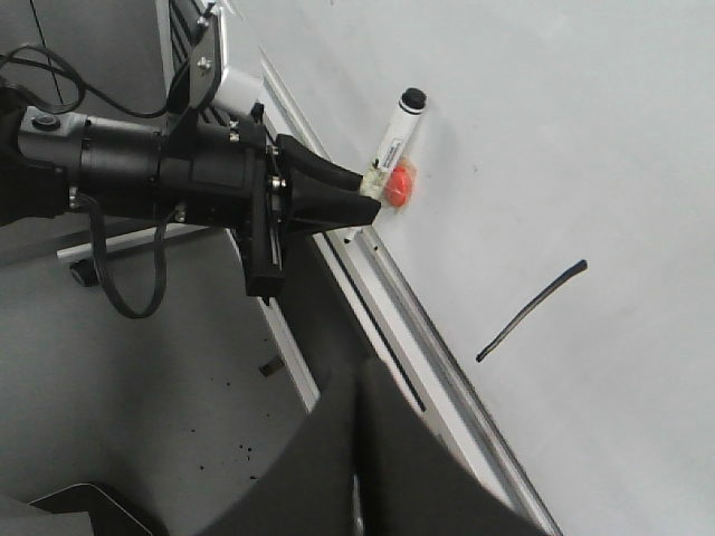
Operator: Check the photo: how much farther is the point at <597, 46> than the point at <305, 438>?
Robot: 5.1 inches
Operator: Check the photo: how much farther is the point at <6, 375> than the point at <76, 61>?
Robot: 9.5 inches
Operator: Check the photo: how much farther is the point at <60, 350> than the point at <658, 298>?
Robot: 38.0 inches
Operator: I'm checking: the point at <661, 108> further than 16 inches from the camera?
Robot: no
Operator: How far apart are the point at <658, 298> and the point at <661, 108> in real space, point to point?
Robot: 2.9 inches
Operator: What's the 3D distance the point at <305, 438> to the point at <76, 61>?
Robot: 38.7 inches
